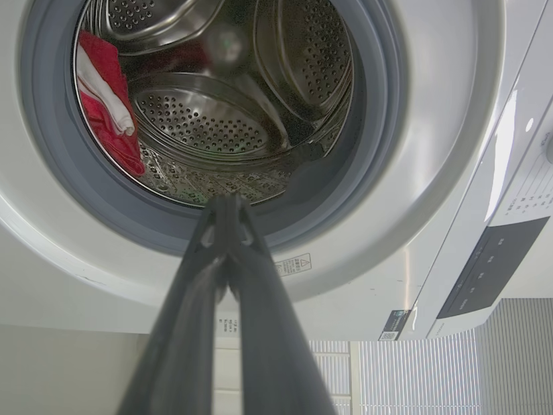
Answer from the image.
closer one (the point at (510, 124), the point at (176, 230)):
the point at (510, 124)
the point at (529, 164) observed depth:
13.2 inches
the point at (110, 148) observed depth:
16.2 inches
